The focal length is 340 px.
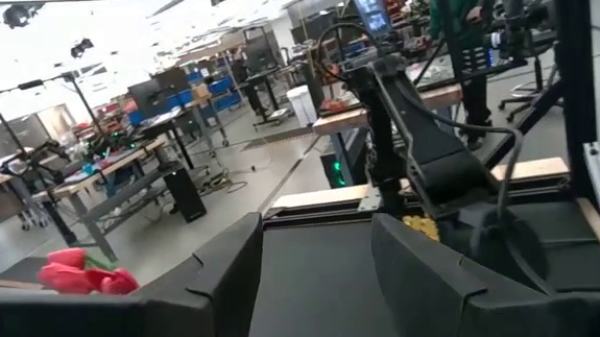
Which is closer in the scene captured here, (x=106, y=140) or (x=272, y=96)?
(x=106, y=140)

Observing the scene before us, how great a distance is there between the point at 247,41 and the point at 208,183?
261.4 cm

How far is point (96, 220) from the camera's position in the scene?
322.2cm

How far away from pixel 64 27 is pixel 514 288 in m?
5.881

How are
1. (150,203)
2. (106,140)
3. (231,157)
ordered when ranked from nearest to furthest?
(106,140), (150,203), (231,157)

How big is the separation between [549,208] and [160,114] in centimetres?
442.8

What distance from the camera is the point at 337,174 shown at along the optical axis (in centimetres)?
254.7

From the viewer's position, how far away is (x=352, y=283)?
25.54 inches

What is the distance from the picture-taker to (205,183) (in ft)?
14.523

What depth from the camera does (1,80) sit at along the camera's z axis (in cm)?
419.0

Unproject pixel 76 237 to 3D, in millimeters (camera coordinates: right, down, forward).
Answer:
(-2414, 743, 3546)

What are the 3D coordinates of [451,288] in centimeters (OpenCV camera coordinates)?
(2.9, 2.3, 6.4)

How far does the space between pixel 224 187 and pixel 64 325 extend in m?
4.337

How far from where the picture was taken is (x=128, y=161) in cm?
339.1

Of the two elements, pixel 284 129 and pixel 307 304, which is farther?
pixel 284 129

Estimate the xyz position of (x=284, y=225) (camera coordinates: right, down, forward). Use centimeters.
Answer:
(-4.5, 16.1, 94.9)

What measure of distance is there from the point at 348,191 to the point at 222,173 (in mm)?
3735

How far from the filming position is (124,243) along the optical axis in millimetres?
3653

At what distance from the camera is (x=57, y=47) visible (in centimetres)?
452.7

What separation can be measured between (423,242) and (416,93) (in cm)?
42.0

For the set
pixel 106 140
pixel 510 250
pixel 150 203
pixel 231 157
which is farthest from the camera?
pixel 231 157

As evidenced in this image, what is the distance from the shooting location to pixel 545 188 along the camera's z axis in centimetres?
69.2

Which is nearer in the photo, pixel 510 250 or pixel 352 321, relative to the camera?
pixel 510 250
